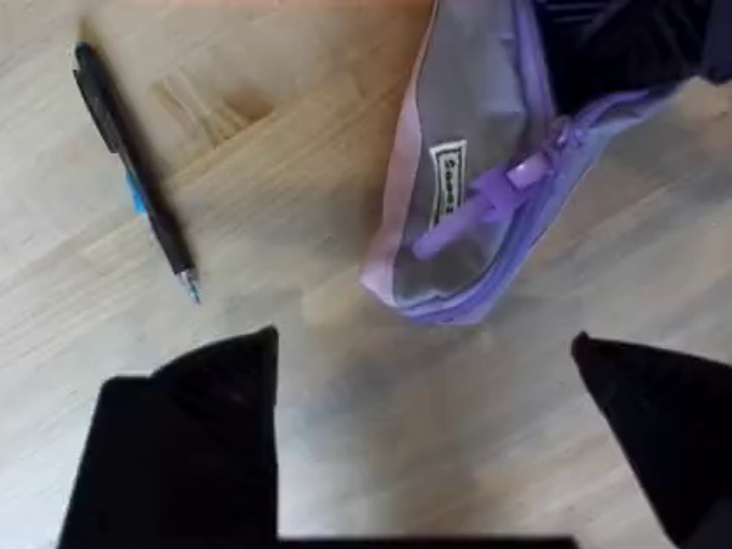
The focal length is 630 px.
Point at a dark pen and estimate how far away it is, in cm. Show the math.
Position in the image: (89, 72)
Edge pixels: (78, 46), (196, 303)
Span in pixels = √((196 - 78)² + (303 - 46)²) = 283 px
True span ≈ 14.6 cm
Distance = focal length · true span / span in pixels = 630 · 14.6 / 283 = 32.5 cm
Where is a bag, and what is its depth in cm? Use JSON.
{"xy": [542, 72], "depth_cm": 24.2}
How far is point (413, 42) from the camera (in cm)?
32.8
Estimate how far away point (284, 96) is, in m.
0.334
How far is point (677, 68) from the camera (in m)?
0.231
